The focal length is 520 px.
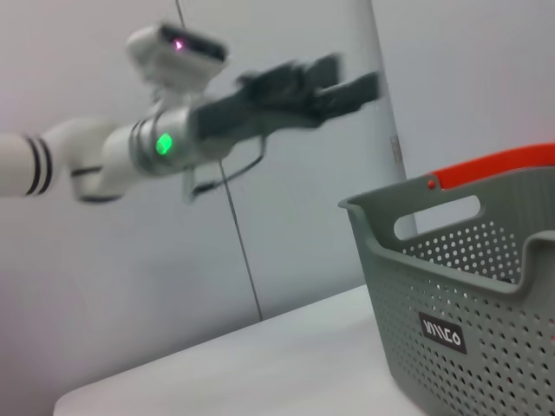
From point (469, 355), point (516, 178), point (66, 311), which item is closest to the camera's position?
point (469, 355)

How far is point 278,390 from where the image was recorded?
60.6 centimetres

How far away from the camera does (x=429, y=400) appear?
46.9 cm

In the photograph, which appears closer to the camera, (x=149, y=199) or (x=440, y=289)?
(x=440, y=289)

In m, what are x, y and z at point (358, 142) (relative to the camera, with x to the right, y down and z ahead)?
(0.127, -0.114, 0.881)

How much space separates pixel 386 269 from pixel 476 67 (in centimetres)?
34.4

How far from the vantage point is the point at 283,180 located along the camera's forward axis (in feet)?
2.805

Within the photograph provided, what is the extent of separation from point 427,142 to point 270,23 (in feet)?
0.994

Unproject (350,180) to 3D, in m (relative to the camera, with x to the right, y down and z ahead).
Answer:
(0.115, -0.051, 0.886)

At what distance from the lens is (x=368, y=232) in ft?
1.586

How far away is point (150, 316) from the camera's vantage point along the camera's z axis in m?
0.808

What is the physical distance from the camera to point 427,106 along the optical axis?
2.557 feet

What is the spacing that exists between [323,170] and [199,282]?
27.3cm

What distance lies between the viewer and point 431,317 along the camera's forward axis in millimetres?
420

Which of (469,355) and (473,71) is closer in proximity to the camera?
(469,355)

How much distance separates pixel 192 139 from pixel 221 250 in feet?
1.157

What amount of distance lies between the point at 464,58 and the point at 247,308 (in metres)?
0.494

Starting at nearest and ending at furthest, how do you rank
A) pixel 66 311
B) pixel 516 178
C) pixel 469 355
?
pixel 469 355, pixel 516 178, pixel 66 311

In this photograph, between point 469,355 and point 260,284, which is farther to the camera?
point 260,284

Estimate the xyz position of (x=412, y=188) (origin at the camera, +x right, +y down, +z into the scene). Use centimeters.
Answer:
(14.3, -2.5, 58.2)

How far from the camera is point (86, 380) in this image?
0.781m

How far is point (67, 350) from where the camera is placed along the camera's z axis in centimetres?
77.3

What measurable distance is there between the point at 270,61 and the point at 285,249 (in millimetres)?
303
